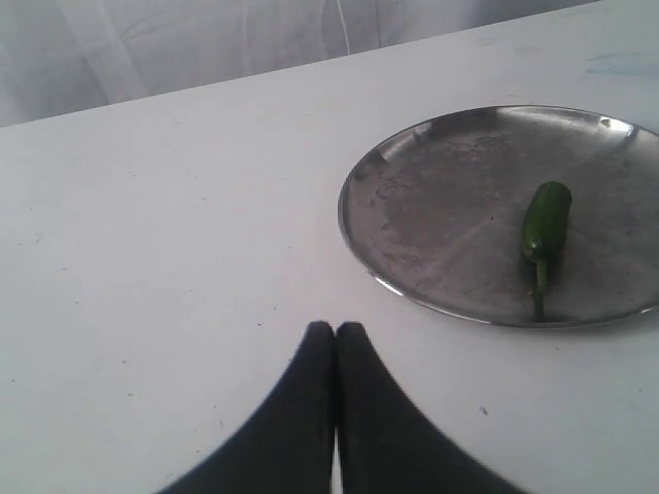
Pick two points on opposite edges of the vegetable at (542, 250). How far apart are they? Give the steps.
Physical size ≈ 2.3 cm
Edge pixels: (521, 247), (560, 253)
Apparent size = √((560 - 521)² + (253 - 247)²) = 39 px
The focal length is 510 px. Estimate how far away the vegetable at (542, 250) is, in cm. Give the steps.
Distance from the camera = focal length · physical size / apparent size = 510 · 2.3 / 39 = 30.1 cm
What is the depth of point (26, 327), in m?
0.356
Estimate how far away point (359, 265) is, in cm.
35.5
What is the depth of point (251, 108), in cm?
61.6
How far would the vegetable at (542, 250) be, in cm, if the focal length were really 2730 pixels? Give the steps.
Distance from the camera = focal length · physical size / apparent size = 2730 · 2.3 / 39 = 161.0 cm
